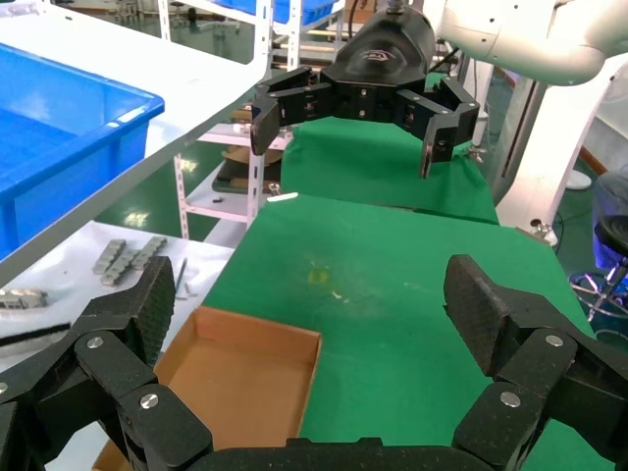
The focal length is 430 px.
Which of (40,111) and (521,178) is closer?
(40,111)

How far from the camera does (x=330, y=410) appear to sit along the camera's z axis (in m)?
0.528

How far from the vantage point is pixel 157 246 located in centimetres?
93.4

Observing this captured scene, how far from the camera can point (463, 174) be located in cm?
139.8

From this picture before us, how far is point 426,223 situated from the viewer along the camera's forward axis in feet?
3.045

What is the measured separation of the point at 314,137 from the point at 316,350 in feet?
3.128

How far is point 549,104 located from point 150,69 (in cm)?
153.5

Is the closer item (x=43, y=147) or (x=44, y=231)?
(x=44, y=231)

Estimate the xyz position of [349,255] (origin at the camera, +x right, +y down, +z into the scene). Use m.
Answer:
(0.065, 0.038, 0.806)

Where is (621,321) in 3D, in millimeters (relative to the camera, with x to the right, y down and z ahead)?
(1306, 368, 1916)

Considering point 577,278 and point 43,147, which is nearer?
point 43,147

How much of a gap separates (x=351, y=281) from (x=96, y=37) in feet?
2.067

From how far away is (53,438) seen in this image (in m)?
0.095

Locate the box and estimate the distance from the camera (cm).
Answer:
(244, 379), 54.7 cm

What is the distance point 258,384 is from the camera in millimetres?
545

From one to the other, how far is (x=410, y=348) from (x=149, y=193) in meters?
2.036

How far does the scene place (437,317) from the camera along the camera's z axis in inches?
27.02

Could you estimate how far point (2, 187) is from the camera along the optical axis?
25.3 cm
